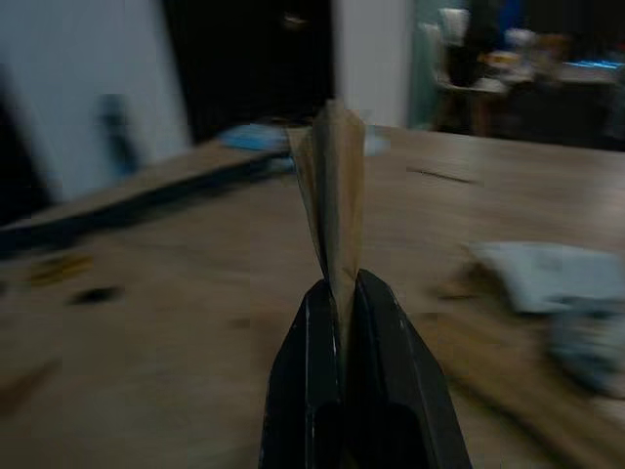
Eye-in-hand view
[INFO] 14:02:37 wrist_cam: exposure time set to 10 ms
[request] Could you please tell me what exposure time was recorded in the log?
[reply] 10 ms
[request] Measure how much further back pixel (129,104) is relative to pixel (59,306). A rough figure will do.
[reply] From the viewpoint, pixel (129,104) is farther than pixel (59,306) by approximately 22 inches.
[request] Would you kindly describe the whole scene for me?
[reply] This is a dim, blurry close-up view across a light brown surface with various scraps and small items scattered over it. A dark gripper reaches in from the bottom, and the background shows pale panels, a dark opening and some clutter.
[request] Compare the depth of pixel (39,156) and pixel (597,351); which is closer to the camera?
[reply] When pixel (39,156) and pixel (597,351) are compared by distance to the camera, the closer is pixel (597,351).
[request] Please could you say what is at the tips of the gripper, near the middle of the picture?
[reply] It is a thin, brown, papery-looking strip that stands upright.
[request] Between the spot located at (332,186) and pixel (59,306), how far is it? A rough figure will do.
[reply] Measured in 3D, the distance from pixel (59,306) to the spot located at (332,186) is 11 inches.
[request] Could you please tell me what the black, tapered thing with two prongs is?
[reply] The gripper's fingers
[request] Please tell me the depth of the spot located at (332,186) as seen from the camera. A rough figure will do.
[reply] The spot located at (332,186) has a depth from the camera of 4 inches.
